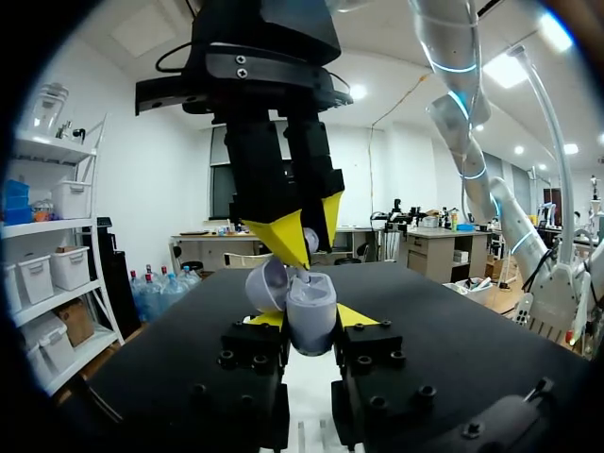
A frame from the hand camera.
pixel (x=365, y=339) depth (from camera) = 0.07 m
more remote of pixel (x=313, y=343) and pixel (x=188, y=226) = pixel (x=188, y=226)
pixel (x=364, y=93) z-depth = 2.08 m
